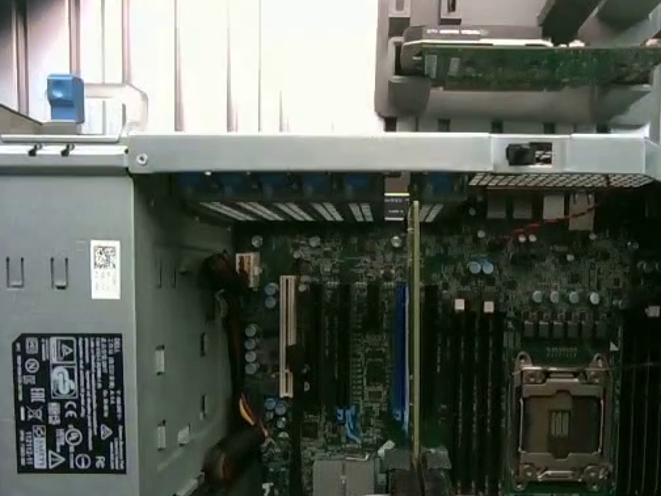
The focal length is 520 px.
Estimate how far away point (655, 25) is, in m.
0.380
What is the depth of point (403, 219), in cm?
36.0
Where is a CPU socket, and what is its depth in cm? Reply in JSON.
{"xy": [559, 412], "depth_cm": 37.4}
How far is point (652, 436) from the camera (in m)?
0.375
